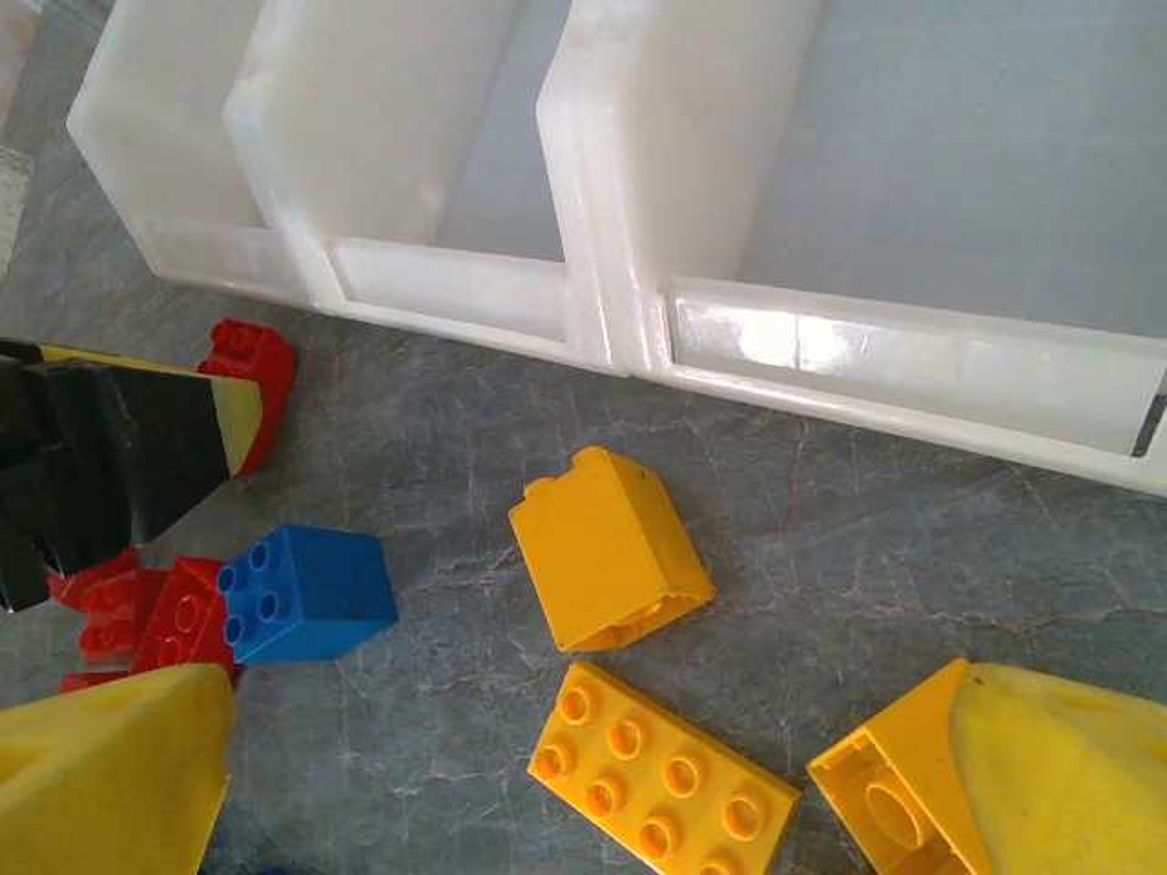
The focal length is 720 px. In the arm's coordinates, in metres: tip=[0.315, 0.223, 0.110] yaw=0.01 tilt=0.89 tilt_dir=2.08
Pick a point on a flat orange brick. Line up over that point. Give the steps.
Flat orange brick: pixel (660, 768)
Spot straight below the gripper: (793, 677)
Offset right in the image: about -0.030 m
Offset up in the image: about -0.021 m
Image right, in the arm's axes = (cos(yaw), sin(yaw)) = (cos(0.01), sin(0.01)) = (1.000, 0.010)
Image up, in the arm's axes = (-sin(yaw), cos(yaw)) = (-0.010, 1.000)
Move = offset right * image right + offset up * image up = -0.030 * (1.000, 0.010) + (-0.021) * (-0.010, 1.000) = (-0.030, -0.021) m
Goal = tip + move = (0.315, 0.223) + (-0.030, -0.021) = (0.285, 0.202) m
Distance to move = sqrt((-0.030)^2 + (-0.021)^2) = 0.037 m
Lined up to begin with (within 0.02 m)? 0.037 >= 0.02, so no
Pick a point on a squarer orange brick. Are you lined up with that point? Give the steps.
Squarer orange brick: pixel (611, 549)
Spot straight below the gripper: (793, 677)
Offset right in the image: about -0.031 m
Offset up in the image: about 0.029 m
Image right, in the arm's axes = (cos(yaw), sin(yaw)) = (cos(0.01), sin(0.01)) = (1.000, 0.010)
Image up, in the arm's axes = (-sin(yaw), cos(yaw)) = (-0.010, 1.000)
Move = offset right * image right + offset up * image up = -0.031 * (1.000, 0.010) + 0.029 * (-0.010, 1.000) = (-0.031, 0.029) m
Goal = tip + move = (0.315, 0.223) + (-0.031, 0.029) = (0.284, 0.252) m
Distance to move = sqrt((-0.031)^2 + 0.029^2) = 0.042 m
Lined up (within 0.02 m)? 0.042 >= 0.02, so no
